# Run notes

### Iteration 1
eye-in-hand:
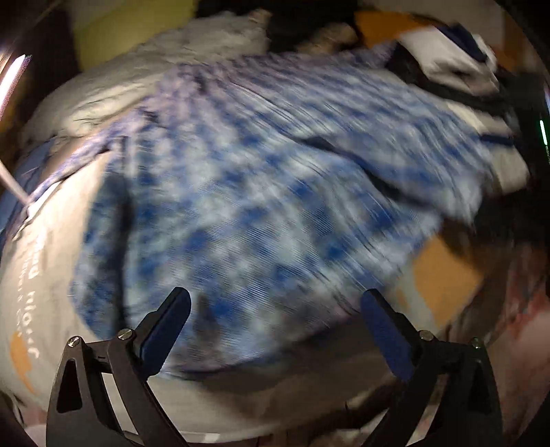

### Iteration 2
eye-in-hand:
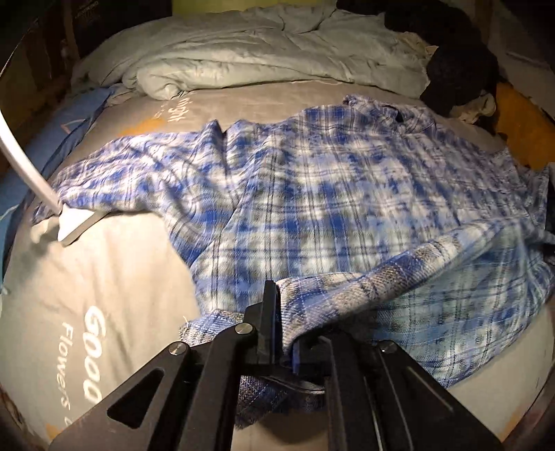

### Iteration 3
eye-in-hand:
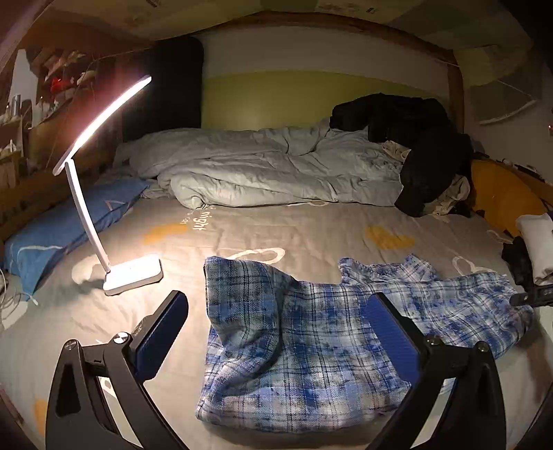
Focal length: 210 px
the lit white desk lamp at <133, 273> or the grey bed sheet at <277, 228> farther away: grey bed sheet
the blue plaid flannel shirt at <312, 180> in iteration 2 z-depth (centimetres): 22.0
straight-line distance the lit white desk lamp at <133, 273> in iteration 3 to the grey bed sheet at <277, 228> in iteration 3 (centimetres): 35.8
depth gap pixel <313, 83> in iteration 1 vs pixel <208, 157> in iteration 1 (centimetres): 10.4
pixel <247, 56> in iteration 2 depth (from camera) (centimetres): 38.7
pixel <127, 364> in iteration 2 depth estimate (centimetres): 11.7
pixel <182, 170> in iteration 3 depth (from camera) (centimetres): 69.0
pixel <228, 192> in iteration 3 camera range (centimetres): 65.2
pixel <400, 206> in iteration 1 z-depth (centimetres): 14.4
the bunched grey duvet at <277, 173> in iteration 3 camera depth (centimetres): 73.7
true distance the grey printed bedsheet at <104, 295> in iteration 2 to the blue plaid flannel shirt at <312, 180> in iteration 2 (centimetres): 24.5
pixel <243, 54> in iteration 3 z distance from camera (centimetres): 78.0
